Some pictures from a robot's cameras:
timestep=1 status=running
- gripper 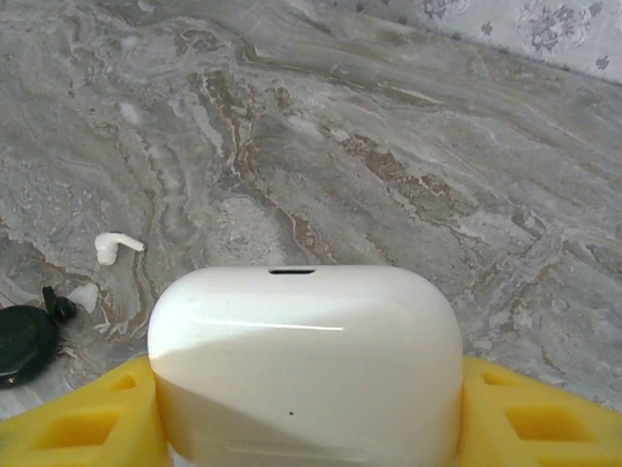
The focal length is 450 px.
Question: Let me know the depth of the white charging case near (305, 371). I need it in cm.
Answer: 7.5 cm

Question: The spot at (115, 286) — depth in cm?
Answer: 29.9 cm

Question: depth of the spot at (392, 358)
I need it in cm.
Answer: 7.2 cm

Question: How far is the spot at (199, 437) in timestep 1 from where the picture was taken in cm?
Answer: 8.1 cm

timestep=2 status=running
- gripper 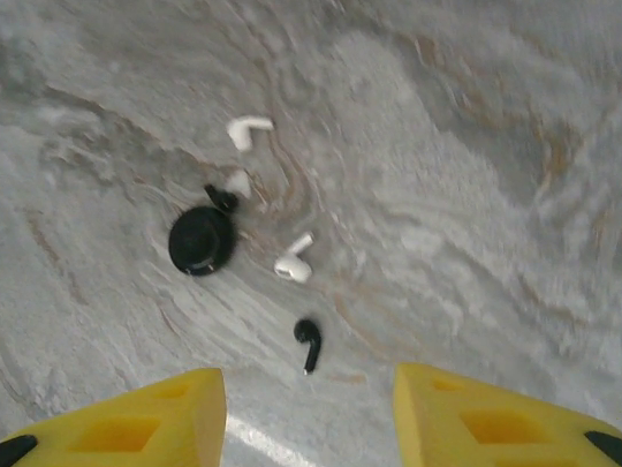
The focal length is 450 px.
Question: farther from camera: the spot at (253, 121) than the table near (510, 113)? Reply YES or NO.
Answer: YES

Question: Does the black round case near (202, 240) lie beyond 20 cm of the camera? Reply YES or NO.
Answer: YES

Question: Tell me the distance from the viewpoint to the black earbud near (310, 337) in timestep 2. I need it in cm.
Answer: 27.5 cm

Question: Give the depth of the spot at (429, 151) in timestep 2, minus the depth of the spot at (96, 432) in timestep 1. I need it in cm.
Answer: 19.8 cm

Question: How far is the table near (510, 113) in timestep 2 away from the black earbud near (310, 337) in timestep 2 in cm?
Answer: 17.5 cm

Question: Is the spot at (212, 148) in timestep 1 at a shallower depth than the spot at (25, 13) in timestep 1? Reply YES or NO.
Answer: YES

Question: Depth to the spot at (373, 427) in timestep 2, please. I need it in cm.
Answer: 26.0 cm

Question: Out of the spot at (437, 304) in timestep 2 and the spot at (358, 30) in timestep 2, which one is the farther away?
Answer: the spot at (358, 30) in timestep 2

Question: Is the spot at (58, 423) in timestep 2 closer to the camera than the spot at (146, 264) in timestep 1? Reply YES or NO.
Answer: YES

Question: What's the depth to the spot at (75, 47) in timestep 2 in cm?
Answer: 41.3 cm

